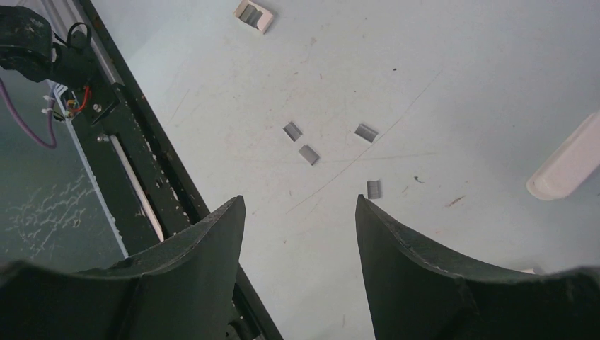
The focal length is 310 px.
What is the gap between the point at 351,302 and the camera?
0.361 m

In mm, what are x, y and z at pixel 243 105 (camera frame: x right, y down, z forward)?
(-88, -94, 449)

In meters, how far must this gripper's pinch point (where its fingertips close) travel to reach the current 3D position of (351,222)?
0.239

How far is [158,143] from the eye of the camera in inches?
19.55

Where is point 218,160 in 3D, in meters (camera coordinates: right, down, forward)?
(-0.123, -0.014, 0.449)

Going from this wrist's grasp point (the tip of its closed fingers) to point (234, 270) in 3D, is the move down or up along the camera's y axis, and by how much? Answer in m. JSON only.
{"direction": "down", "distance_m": 0.025}

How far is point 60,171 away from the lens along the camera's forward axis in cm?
54.6

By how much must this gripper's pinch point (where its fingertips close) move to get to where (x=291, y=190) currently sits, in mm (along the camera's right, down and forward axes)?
(-14, 10, 257)

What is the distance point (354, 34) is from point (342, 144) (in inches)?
6.02

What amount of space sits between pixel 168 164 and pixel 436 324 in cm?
48.7

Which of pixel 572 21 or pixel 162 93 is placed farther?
pixel 162 93

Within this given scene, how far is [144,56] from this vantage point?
529 millimetres

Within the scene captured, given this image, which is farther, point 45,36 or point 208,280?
point 45,36

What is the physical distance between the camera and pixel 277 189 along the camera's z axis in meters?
0.412

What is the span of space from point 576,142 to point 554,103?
0.063m

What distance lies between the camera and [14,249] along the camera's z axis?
552 millimetres

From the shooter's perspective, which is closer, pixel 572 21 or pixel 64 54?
pixel 572 21

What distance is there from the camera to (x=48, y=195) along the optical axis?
0.546 m

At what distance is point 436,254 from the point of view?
0.081 m

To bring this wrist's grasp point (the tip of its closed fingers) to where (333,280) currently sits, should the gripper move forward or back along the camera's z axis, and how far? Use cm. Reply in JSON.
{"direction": "forward", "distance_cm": 22.2}

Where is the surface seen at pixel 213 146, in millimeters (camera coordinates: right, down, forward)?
(-133, -36, 455)

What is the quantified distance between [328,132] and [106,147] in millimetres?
388

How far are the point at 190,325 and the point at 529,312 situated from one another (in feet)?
0.238

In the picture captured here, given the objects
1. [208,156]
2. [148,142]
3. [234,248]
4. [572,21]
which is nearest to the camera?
[234,248]

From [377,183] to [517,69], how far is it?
0.662 feet

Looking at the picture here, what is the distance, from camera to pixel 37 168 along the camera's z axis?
1.859ft

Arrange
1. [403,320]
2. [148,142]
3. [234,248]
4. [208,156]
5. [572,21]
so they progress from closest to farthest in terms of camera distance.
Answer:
[403,320] → [234,248] → [572,21] → [208,156] → [148,142]
